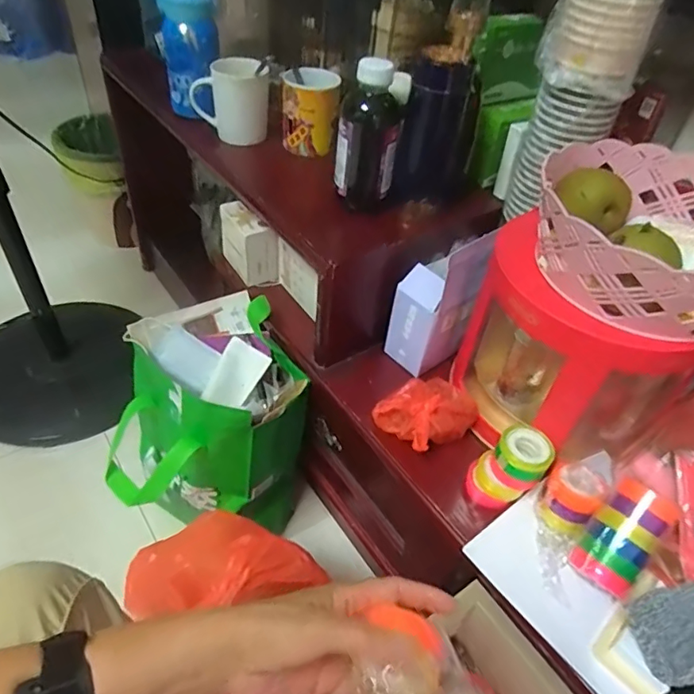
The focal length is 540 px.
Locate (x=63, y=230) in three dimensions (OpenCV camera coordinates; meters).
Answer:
(-0.739, -0.303, 1.400)

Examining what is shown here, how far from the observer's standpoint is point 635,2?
19.83 inches

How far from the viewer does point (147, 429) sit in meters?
0.785

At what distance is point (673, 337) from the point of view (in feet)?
1.595

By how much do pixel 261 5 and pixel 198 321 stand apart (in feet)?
1.714

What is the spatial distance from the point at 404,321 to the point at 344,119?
25.2 cm

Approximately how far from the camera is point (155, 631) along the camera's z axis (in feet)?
1.066

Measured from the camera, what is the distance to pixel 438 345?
70.0 cm

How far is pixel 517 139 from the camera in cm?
70.6

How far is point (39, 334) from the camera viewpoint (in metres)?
1.163

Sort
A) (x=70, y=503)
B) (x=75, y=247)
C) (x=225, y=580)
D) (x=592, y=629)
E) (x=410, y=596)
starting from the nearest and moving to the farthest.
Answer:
(x=410, y=596)
(x=225, y=580)
(x=592, y=629)
(x=70, y=503)
(x=75, y=247)

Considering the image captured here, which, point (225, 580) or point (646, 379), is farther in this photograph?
point (646, 379)

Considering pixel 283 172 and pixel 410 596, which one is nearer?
pixel 410 596

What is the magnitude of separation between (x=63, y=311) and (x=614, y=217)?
114.3 cm

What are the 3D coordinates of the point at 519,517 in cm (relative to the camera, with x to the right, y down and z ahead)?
(18.5, 18.3, 57.7)

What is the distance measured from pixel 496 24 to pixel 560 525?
0.601 meters

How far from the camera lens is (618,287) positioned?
46.5cm

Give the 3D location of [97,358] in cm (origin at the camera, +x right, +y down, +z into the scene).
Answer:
(-52.9, 2.4, 113.9)

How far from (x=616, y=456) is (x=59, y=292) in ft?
5.033

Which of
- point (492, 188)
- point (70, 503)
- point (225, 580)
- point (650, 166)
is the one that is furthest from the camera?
point (70, 503)

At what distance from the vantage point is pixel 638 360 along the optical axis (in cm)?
50.0

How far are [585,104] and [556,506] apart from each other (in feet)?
1.407
